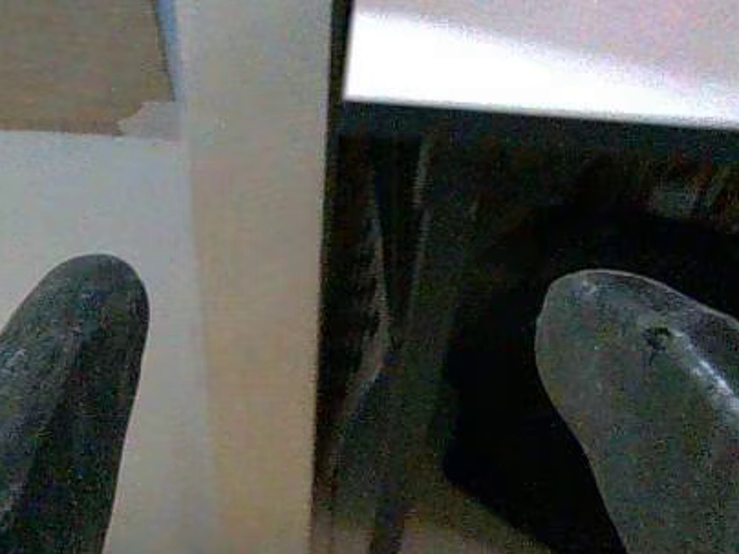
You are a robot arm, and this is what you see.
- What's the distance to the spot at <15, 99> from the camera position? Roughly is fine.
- 44 centimeters
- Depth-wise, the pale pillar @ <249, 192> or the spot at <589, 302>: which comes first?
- the spot at <589, 302>
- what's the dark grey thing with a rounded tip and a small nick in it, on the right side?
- It looks like one of the gripper's own fingers.
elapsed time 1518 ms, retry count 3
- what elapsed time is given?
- 1518 ms
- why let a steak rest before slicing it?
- Resting helps the meat hold on to more of its juices when it's cut.
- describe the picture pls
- A grainy wrist-camera view shows two dark rounded gripper fingers on either side of a pale upright strip, with a light surface on the left and a dark recess below a bright white area on the right.
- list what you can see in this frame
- Two dark gripper fingers, a pale upright post or panel edge, a bright white surface, a dark recess and a brownish patch at the top left.
